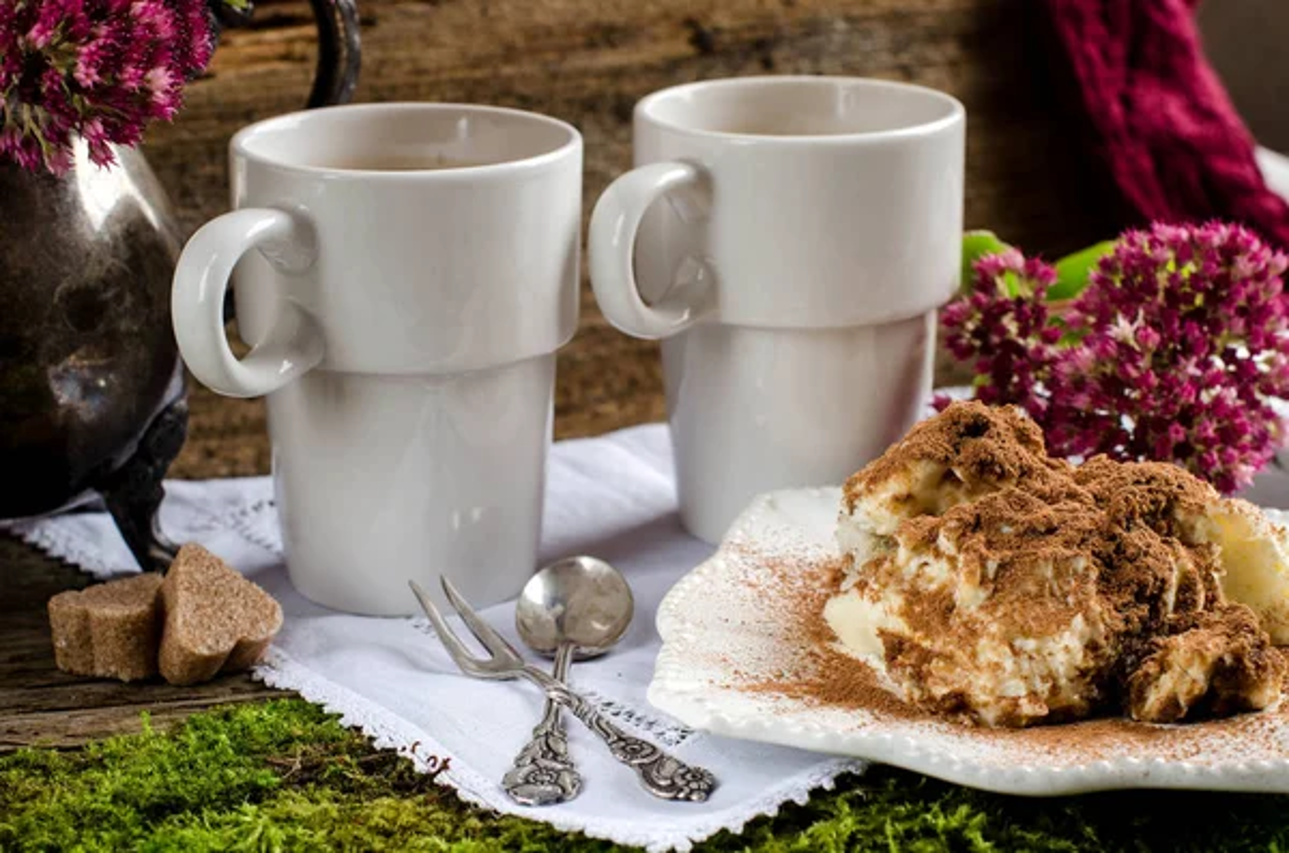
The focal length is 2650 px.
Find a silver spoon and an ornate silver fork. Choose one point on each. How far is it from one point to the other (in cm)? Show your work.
Silver spoon: at (563, 632), depth ~ 66.2 cm
Ornate silver fork: at (576, 705), depth ~ 61.6 cm
Gap in the image plane ~ 1.4 cm
Depth gap = 66.2 - 61.6 = 4.6 cm
Total distance = sqrt(gap in the image plane**2 + depth gap**2) = sqrt(1.4**2 + 4.6**2) = 4.8 cm
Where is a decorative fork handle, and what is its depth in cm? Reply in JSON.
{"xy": [630, 746], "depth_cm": 59.7}
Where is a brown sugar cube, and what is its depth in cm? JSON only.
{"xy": [211, 617], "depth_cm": 64.2}
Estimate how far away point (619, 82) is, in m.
0.873
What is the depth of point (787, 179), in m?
0.681
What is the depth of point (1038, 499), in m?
0.603
